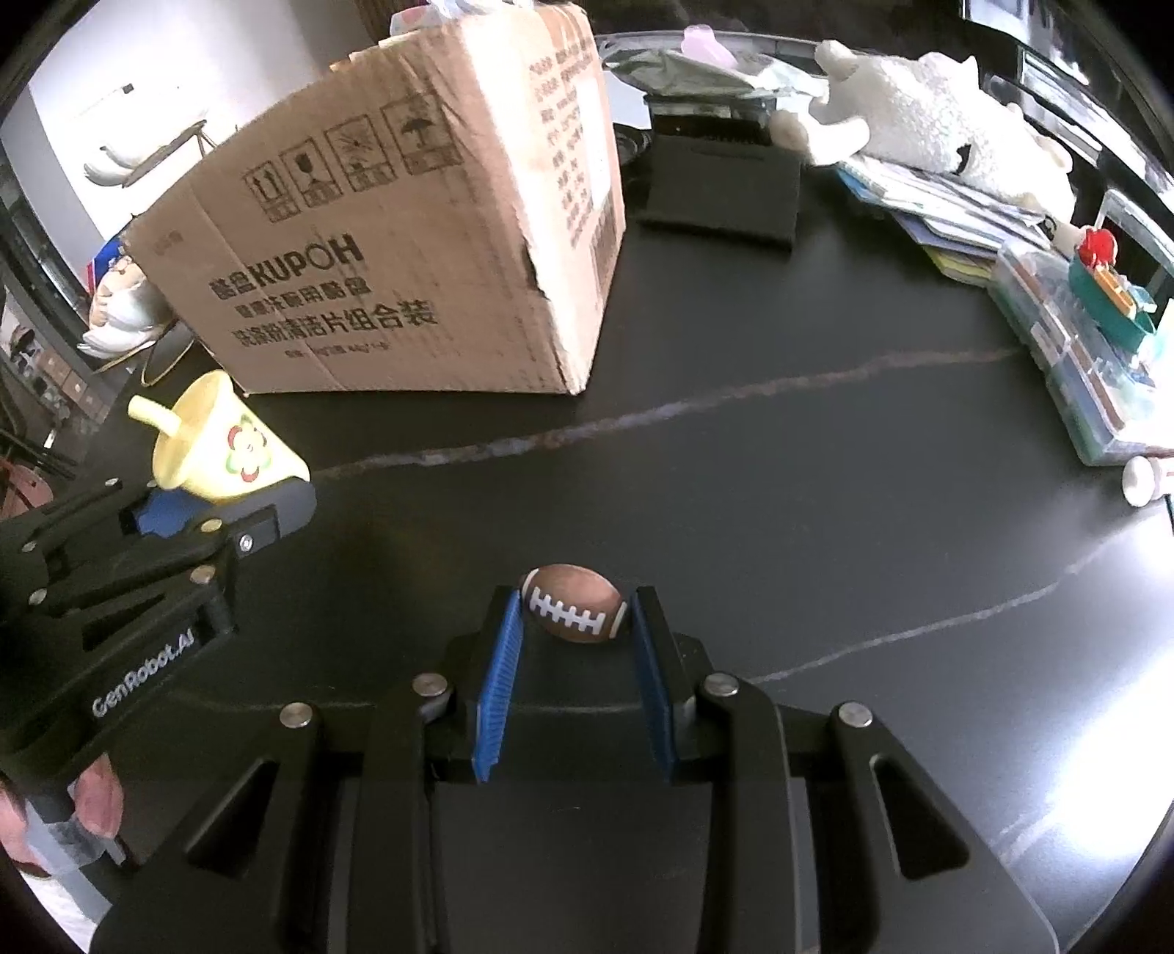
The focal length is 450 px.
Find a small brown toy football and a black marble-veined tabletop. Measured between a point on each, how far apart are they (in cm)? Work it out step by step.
Small brown toy football: at (574, 604), depth ≈ 11.6 cm
Black marble-veined tabletop: at (808, 470), depth ≈ 15.5 cm
Offset across the image ≈ 9.6 cm
Depth offset = 15.5 − 11.6 = 3.9 cm
Total distance = √(offset across the image² + depth offset²) = √(9.6² + 3.9²) = 10.4 cm
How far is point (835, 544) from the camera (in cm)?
14.0
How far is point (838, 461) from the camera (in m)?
0.154
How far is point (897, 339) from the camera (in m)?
0.178
